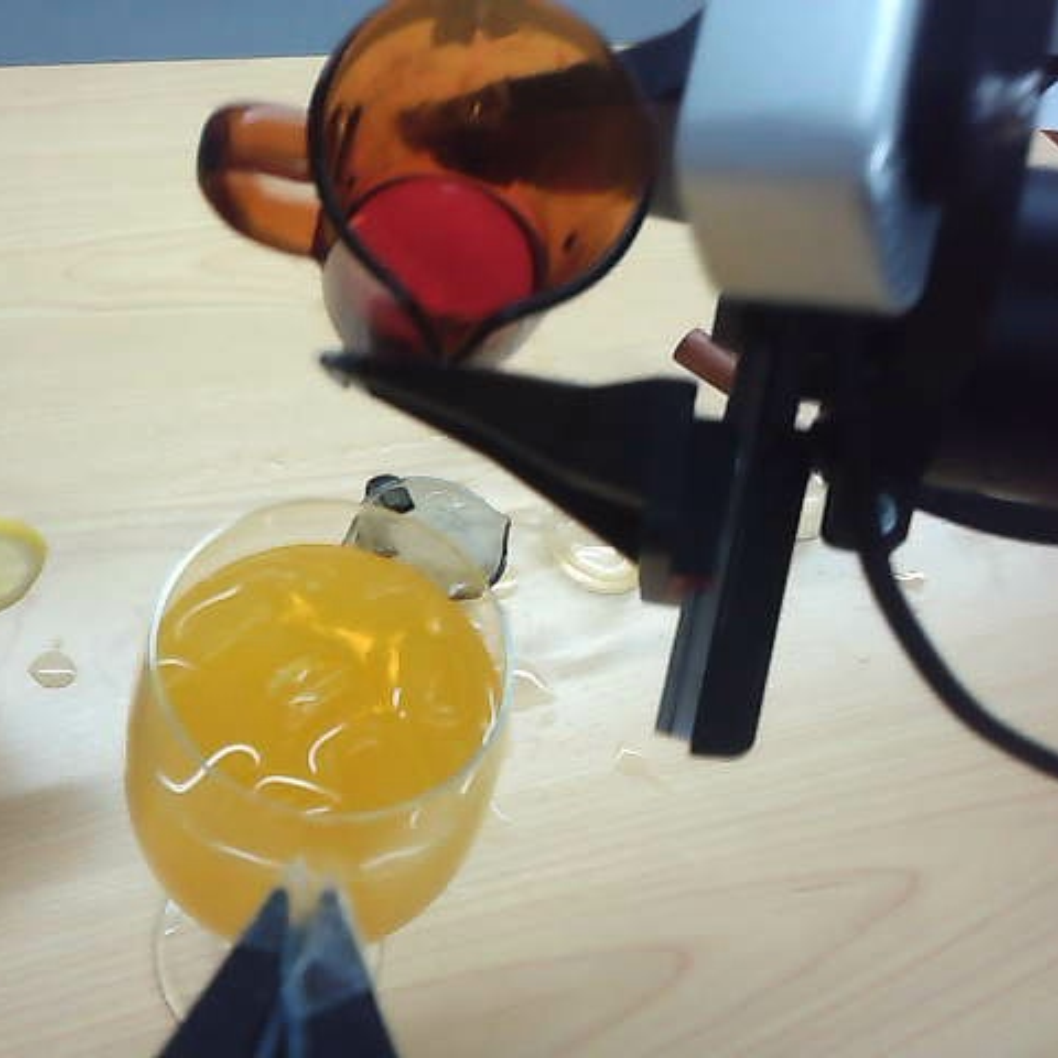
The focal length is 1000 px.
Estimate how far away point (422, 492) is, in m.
0.396
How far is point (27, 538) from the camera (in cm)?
28.8
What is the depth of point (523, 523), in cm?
45.9
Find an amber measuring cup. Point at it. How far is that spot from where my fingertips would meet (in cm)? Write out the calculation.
Where the fingertips would meet: at (297, 932), depth ≈ 9.5 cm
Amber measuring cup: at (477, 179), depth ≈ 19.7 cm
Ahead = object depth − fingertip depth = 19.7 − 9.5 = 10.2 cm
Right of the fingertips ≈ 2.5 cm
Down from the fingertips ≈ -10.7 cm
Distance = √(ahead² + right² + down²) = √(10.2² + 2.5² + (-10.7)²) = 15.0 cm
